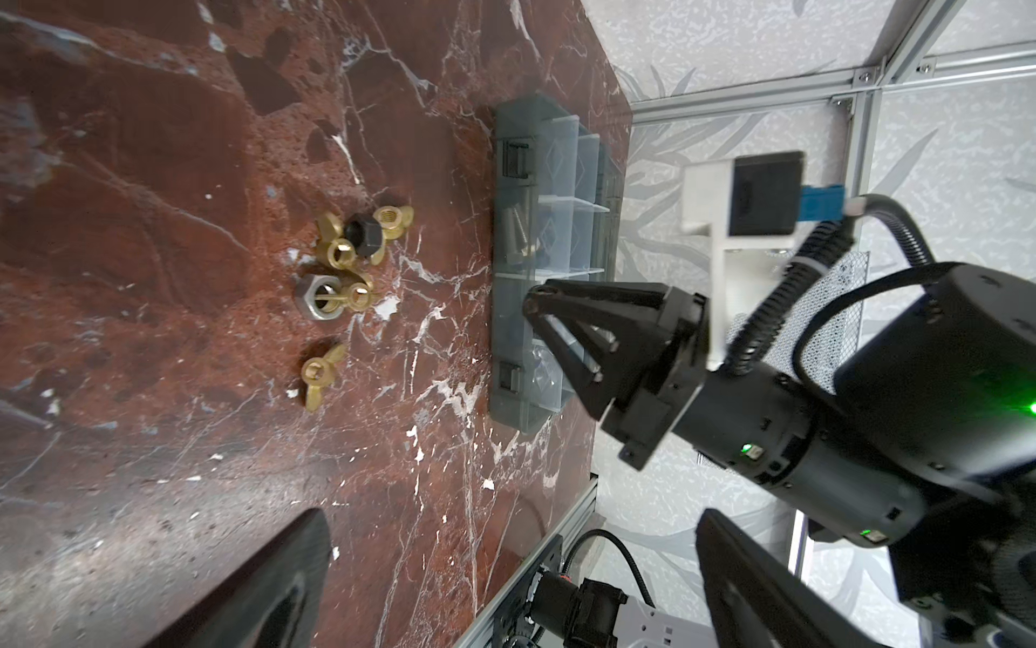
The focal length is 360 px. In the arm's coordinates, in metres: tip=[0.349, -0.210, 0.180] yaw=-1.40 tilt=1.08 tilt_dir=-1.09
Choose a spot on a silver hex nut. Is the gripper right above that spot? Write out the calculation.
Silver hex nut: pixel (308, 294)
Where the gripper would land: (216, 400)
Error right in the picture ≈ 0.043 m
Error up in the picture ≈ 0.044 m
Picture right, in the arm's axes = (cos(yaw), sin(yaw)) = (cos(-1.40), sin(-1.40)) = (0.170, -0.985)
Picture up, in the arm's axes = (-sin(yaw), cos(yaw)) = (0.985, 0.170)
Move = error right × picture right + error up × picture up = 0.043 × (0.170, -0.985) + 0.044 × (0.985, 0.170) = (0.051, -0.035) m
Goal = tip + move = (0.349, -0.210) + (0.051, -0.035) = (0.400, -0.245) m
Length of the move = √(0.051² + (-0.035)²) = 0.062 m
Lined up (within 0.02 m)? 0.062 ≥ 0.02, so no
